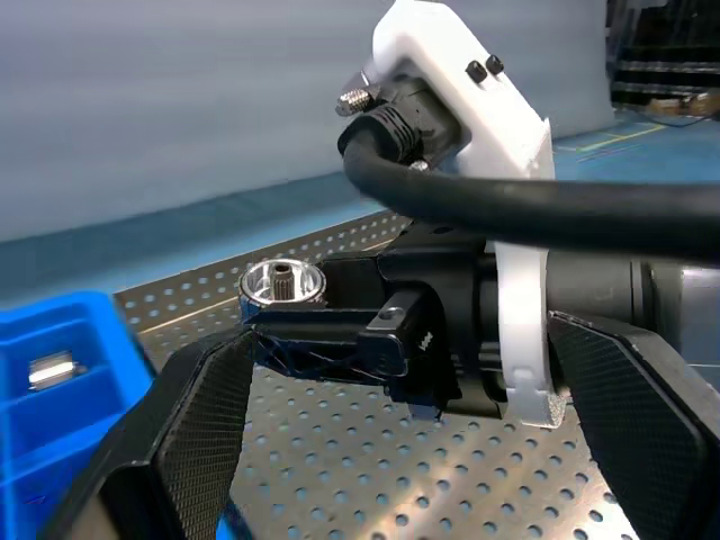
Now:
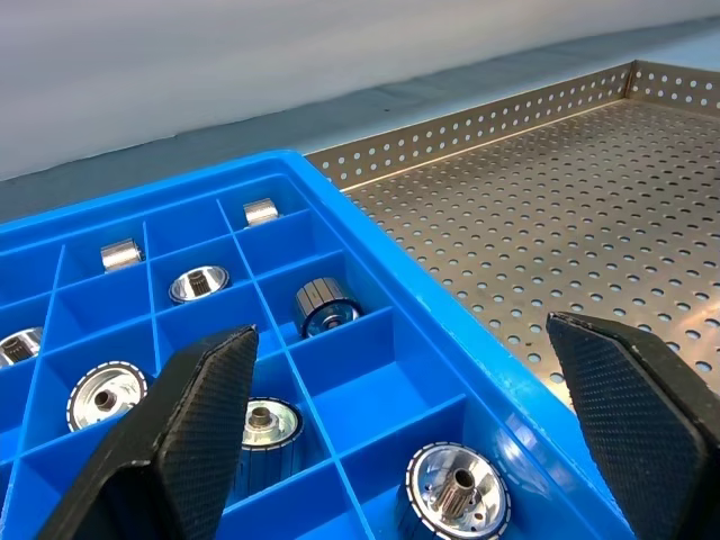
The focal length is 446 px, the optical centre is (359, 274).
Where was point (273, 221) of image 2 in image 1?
[62, 384]
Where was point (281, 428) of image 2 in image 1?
out of view
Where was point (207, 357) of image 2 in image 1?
on the gripper
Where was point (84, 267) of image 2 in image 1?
out of view
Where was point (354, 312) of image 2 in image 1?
hidden
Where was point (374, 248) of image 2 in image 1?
hidden
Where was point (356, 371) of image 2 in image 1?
out of view
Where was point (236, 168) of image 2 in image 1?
[35, 317]
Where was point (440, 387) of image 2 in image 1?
out of view
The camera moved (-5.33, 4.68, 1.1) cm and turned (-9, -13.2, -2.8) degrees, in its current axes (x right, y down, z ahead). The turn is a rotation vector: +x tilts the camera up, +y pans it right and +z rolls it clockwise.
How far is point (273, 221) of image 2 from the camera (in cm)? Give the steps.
In image 1: (62, 384)
Lens distortion: small
Corrected for the turn = (62, 384) rotated by (9, 13.2, 2.8) degrees = (195, 293)
Parallax in x = 195 − 273 = -78 px
Pixels from centre = 195 − 359 = -164 px
Depth = (focal length × move right − pixels from centre × move ahead) / parallax = (446 × (-5.33) − (-164) × 1.1) / (-78) = (-2377.18 − (-180.4)) / (-78) = -2196.78 / (-78) = 28.2 cm
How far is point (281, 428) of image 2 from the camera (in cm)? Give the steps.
In image 1: out of view, so can't triangulate
Estimated depth ≈ 17.2 cm
